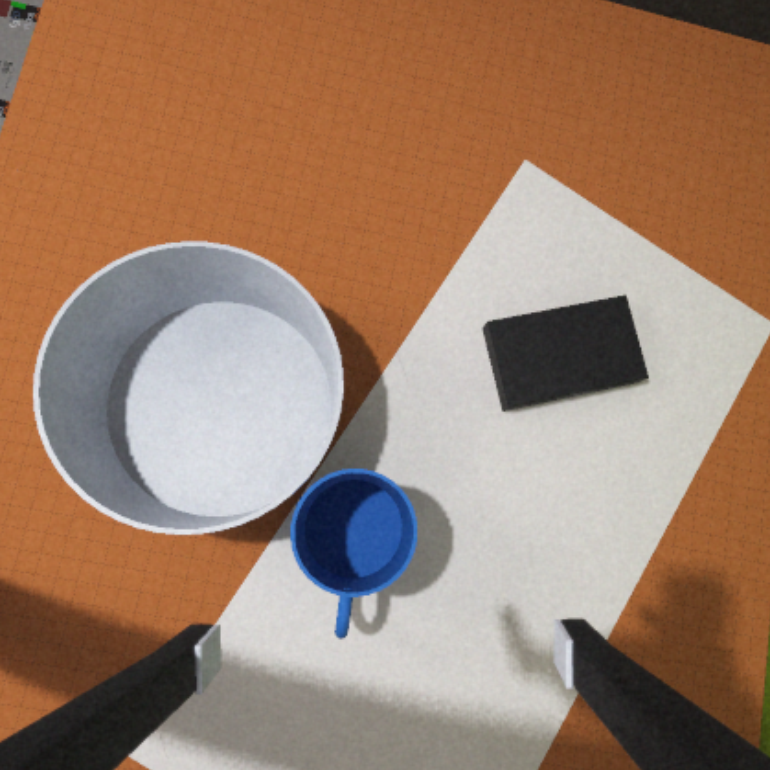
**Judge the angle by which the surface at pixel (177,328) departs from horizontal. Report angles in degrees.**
0

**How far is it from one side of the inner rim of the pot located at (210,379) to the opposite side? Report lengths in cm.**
20.5

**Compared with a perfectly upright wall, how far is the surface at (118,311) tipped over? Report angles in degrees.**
4

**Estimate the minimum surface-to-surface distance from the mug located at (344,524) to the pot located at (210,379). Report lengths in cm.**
0.5

